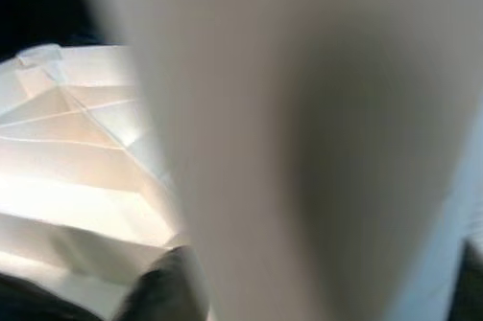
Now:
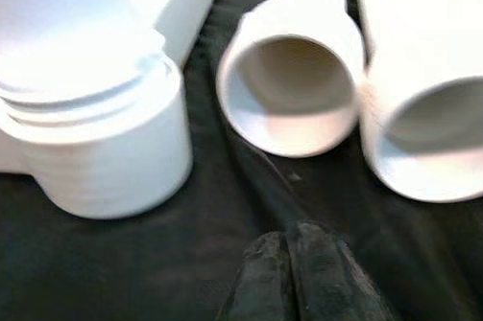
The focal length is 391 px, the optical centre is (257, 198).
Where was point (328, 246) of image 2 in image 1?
on the gripper
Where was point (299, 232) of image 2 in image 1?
on the gripper
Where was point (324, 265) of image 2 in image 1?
on the gripper
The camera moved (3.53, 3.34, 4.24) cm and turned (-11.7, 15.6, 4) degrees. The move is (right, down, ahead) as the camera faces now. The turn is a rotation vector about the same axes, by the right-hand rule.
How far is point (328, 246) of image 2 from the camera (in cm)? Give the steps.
Same point in image 1: it moves with the camera, so can't triangulate
Depth ≈ 7.3 cm
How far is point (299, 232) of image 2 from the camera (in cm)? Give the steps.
Same point in image 1: it moves with the camera, so can't triangulate
Depth ≈ 8.0 cm
